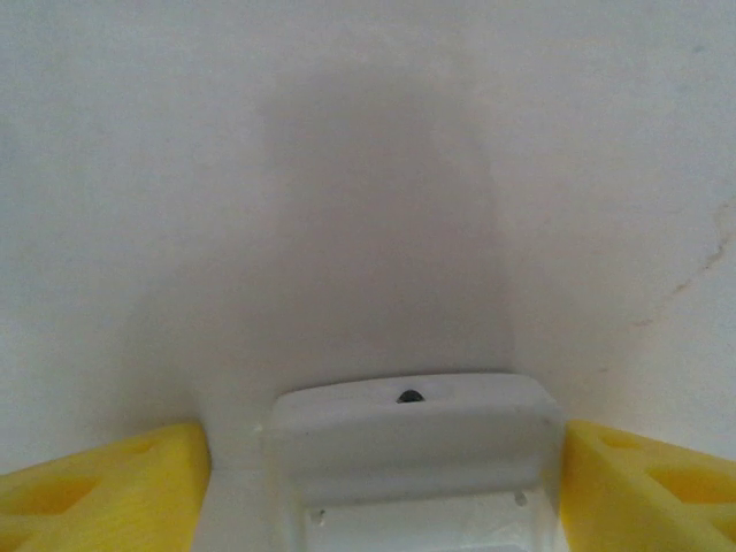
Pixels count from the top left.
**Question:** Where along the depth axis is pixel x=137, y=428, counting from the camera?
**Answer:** 90 millimeters

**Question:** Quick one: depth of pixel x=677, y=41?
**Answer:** 75 millimeters

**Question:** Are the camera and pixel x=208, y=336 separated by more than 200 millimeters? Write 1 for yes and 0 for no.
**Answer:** 0

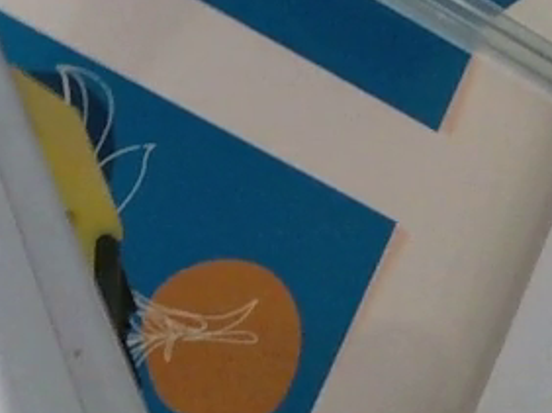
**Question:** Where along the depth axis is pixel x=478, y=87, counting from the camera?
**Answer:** 854 millimeters

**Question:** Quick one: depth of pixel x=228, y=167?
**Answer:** 772 millimeters

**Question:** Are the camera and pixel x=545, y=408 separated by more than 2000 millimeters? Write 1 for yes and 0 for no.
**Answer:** 0

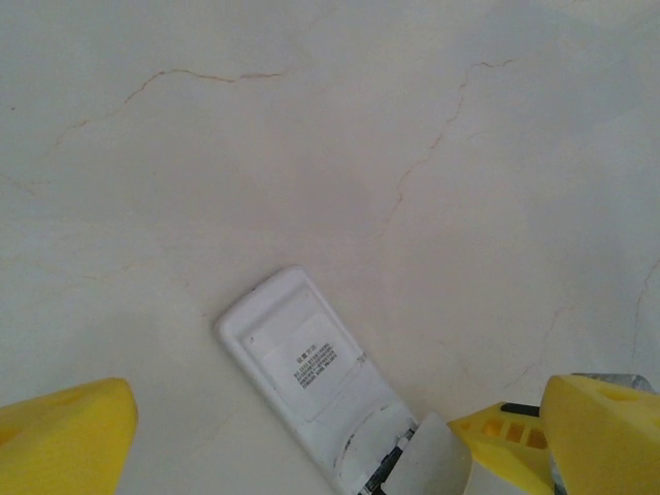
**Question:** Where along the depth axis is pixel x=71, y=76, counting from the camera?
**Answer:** 192 millimeters

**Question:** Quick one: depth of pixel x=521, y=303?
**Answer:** 299 millimeters

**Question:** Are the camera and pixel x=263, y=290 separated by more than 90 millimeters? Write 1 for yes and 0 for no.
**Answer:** 1

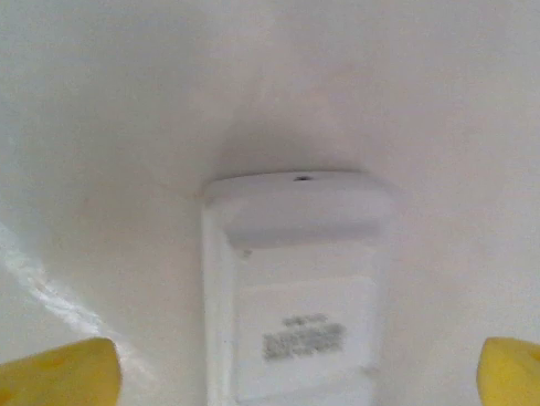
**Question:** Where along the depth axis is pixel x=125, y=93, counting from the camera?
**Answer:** 109 millimeters

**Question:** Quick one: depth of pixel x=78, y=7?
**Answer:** 100 millimeters

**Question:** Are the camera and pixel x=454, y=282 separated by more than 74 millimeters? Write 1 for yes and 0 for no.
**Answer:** 1

